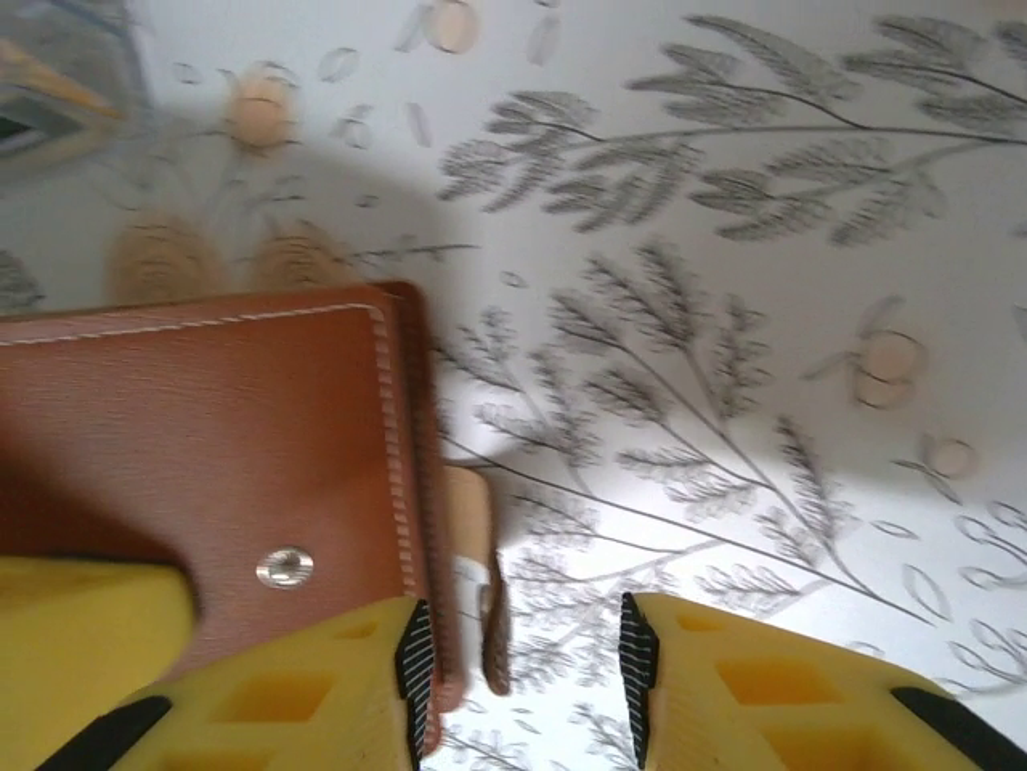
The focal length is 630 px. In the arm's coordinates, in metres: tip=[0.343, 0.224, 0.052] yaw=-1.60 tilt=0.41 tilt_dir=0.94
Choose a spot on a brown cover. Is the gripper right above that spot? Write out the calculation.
Brown cover: pixel (209, 434)
Going straight down, the gripper lands at: (589, 515)
Error right in the picture ≈ -0.063 m
Error up in the picture ≈ 0.023 m
Picture right, in the arm's axes = (cos(yaw), sin(yaw)) = (cos(-1.60), sin(-1.60)) = (-0.029, -1.000)
Picture up, in the arm's axes = (-sin(yaw), cos(yaw)) = (1.000, -0.029)
Move = error right * picture right + error up * picture up = -0.063 * (-0.029, -1.000) + 0.023 * (1.000, -0.029) = (0.025, 0.062) m
Target = tip + move = (0.343, 0.224) + (0.025, 0.062) = (0.368, 0.286) m
Length of the move = sqrt(0.025^2 + 0.062^2) = 0.067 m
Lined up (within 0.02 m)? 0.067 >= 0.02, so no
